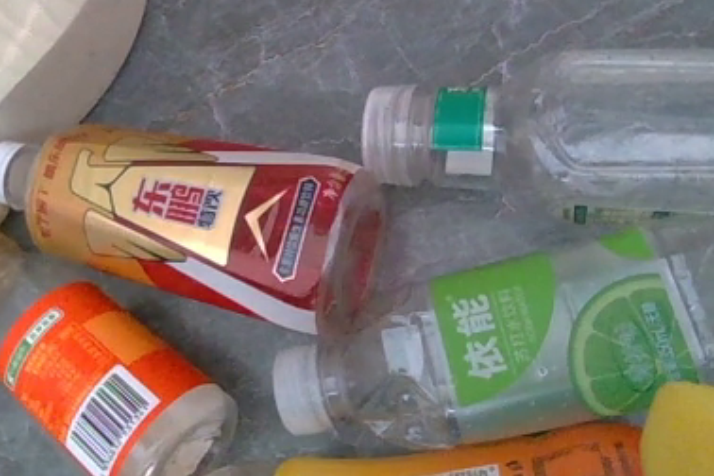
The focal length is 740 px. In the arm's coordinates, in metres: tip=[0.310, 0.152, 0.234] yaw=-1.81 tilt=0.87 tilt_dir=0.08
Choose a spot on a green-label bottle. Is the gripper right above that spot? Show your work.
Green-label bottle: at (552, 342)
Where the gripper would land: (457, 411)
Gap right in the picture ≈ 0.032 m
Gap up in the picture ≈ 0.020 m
Picture right, in the arm's axes = (cos(yaw), sin(yaw)) = (cos(-1.81), sin(-1.81)) = (-0.237, -0.972)
Picture up, in the arm's axes = (-sin(yaw), cos(yaw)) = (0.972, -0.237)
Move = gap right × picture right + gap up × picture up = 0.032 × (-0.237, -0.972) + 0.020 × (0.972, -0.237) = (0.012, -0.036) m
Goal = tip + move = (0.310, 0.152) + (0.012, -0.036) = (0.322, 0.116) m
Length of the move = √(0.012² + (-0.036)²) = 0.038 m
Lined up (within 0.02 m)? 0.038 ≥ 0.02, so no
